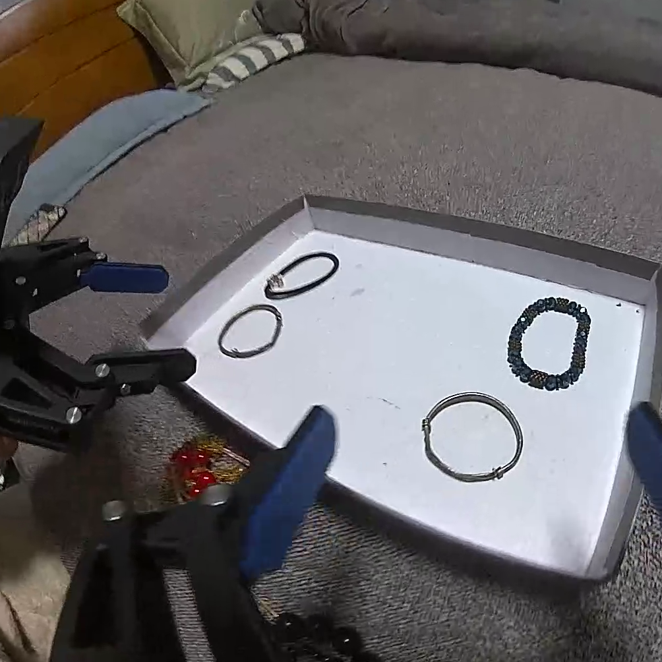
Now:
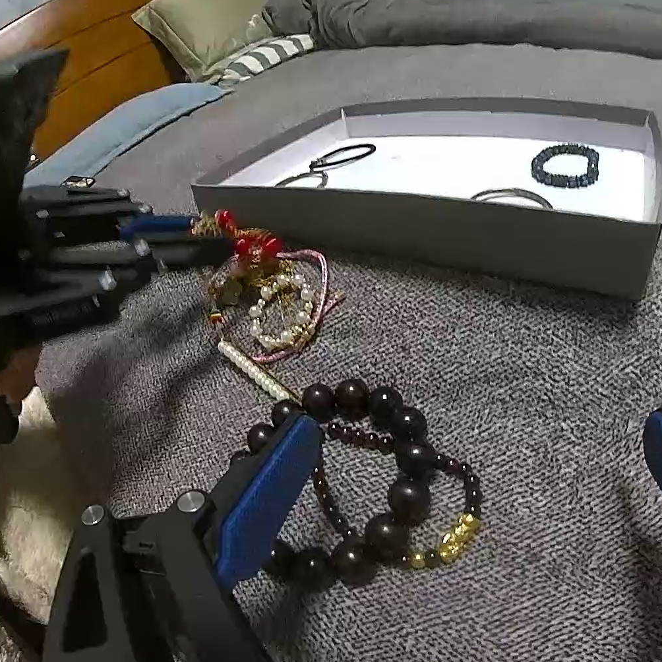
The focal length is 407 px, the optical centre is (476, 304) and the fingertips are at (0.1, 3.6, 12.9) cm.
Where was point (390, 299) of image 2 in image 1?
[345, 548]
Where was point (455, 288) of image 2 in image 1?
[406, 552]
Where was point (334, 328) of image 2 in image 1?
[295, 559]
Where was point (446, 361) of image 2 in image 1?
[399, 615]
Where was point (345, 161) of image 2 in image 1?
[303, 290]
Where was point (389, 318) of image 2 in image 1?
[345, 565]
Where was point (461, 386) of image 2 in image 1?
[412, 636]
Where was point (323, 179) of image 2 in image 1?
[277, 321]
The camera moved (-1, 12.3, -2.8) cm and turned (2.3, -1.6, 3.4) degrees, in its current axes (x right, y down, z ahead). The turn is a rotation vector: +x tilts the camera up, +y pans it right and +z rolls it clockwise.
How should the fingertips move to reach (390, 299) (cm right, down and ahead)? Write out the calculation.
Match in image 1: (345, 548)
Lens distortion: too large to triangulate
Estimated depth ≈ 18.1 cm
Right of the camera = (x - centre x) * depth / focal length = (390 - 476) * 18.1 / 407 = -3.8 cm
Down from the camera = (y - centre y) * depth / focal length = (299 - 304) * 18.1 / 407 = -0.2 cm
Offset = (right, down, depth) - fingertips = (-3.8, -0.2, 18.1) - (0.1, 3.6, 12.9) = (-3.9, -3.8, 5.2) cm
If I closed now, would that point be between the fingertips? no
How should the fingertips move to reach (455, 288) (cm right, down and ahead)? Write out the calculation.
Match in image 1: (406, 552)
Lens distortion: too large to triangulate
Estimated depth ≈ 17.9 cm
Right of the camera = (x - centre x) * depth / focal length = (455 - 476) * 17.9 / 407 = -0.9 cm
Down from the camera = (y - centre y) * depth / focal length = (288 - 304) * 17.9 / 407 = -0.7 cm
Offset = (right, down, depth) - fingertips = (-0.9, -0.7, 17.9) - (0.1, 3.6, 12.9) = (-1.0, -4.3, 5.0) cm
If I closed now, would that point be between the fingertips? no
